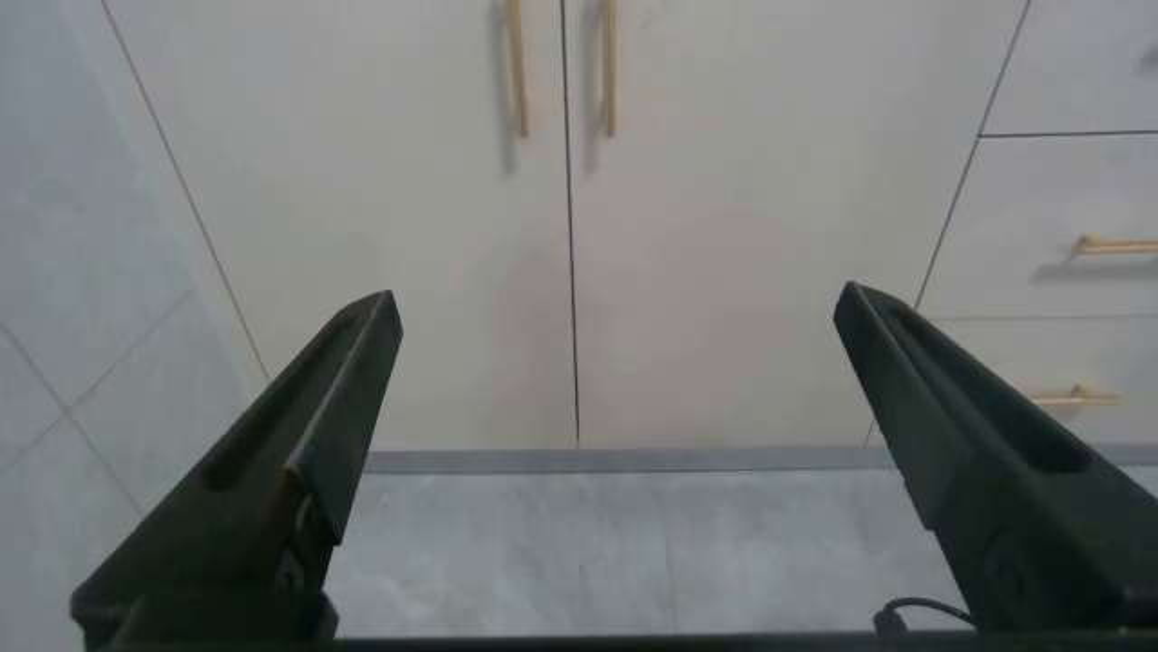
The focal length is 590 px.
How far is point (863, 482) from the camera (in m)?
0.928
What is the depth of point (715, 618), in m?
0.787
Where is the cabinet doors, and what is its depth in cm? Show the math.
Pixel: (726, 236)
Edge pixels: (576, 223), (941, 223)
Size in pixels = 941 - 576 = 365 px
Real size ~ 39.8 cm
Distance from the camera = focal length * real size / size in pixels = 590 * 39.8 / 365 = 64.3 cm
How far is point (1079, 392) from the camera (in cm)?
81.6
